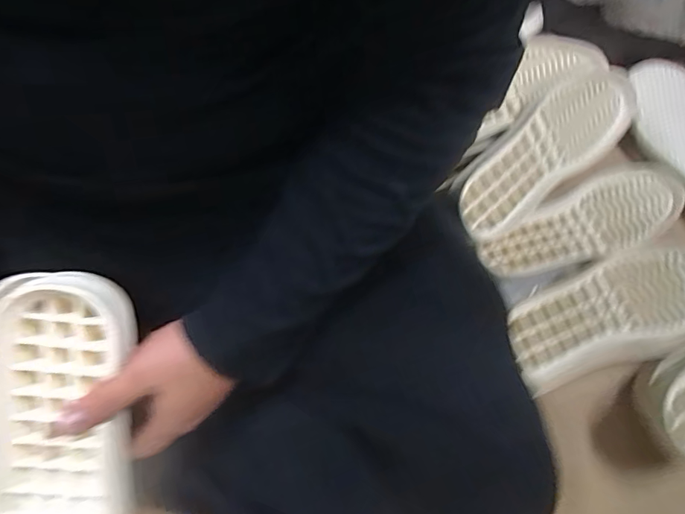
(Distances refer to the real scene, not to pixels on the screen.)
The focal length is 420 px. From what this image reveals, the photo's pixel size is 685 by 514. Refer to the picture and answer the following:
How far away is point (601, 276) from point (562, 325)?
76 mm

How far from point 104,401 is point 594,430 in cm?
42.4

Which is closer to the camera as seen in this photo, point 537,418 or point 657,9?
point 537,418

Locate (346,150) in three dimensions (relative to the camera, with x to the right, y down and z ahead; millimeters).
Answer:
(3, -68, 270)

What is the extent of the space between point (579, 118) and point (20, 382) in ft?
1.877

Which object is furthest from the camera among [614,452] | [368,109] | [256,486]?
[614,452]

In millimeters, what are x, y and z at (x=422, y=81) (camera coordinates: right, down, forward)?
(46, -101, 241)

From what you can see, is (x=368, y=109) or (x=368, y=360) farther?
(x=368, y=360)

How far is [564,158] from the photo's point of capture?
1.523 ft

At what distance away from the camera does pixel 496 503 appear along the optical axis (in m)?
0.280

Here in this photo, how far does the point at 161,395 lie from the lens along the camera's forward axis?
27.8 cm

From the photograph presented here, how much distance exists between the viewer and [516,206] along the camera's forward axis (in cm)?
44.0

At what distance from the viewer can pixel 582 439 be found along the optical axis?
15.98 inches

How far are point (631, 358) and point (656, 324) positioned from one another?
0.154ft

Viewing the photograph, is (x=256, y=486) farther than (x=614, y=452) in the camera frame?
No

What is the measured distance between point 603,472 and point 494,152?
329mm

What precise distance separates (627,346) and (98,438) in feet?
1.557

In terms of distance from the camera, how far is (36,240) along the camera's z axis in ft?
1.027

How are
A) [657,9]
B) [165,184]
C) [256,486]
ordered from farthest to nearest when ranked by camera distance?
[657,9]
[256,486]
[165,184]

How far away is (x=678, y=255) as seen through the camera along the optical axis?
0.440 meters

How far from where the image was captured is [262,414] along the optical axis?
32.2 cm

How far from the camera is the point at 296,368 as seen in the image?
0.316 metres

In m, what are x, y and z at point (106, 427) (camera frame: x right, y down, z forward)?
(-0.165, 0.119, 0.308)
